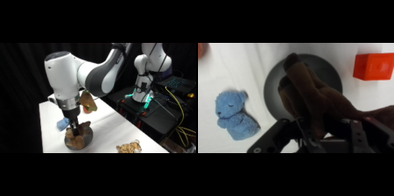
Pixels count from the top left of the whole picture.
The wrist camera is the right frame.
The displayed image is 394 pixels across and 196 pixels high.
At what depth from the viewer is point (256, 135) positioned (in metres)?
0.348

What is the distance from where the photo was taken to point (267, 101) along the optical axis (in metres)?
0.250

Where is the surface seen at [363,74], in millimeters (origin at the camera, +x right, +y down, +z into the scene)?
(150, -55, 236)

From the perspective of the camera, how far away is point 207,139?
360mm

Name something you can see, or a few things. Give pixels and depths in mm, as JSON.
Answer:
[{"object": "grey bowl", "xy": [273, 94], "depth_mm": 260}, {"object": "deer", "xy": [313, 101], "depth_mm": 124}]

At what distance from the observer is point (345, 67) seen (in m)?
0.274

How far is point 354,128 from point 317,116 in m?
0.043

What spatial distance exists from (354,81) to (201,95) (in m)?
0.434

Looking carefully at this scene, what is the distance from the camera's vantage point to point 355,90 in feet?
0.960

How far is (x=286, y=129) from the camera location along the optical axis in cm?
11.1

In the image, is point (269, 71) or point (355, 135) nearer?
point (355, 135)

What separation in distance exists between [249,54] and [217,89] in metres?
0.140

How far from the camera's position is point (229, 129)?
28.7 centimetres

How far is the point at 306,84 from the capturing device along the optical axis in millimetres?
123

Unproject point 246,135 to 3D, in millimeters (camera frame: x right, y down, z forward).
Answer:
(-140, 101, 297)

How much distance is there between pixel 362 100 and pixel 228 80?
0.382m

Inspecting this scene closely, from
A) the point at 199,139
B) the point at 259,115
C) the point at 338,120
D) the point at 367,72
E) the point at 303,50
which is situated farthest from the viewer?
the point at 199,139

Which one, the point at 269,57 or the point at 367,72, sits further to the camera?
the point at 269,57
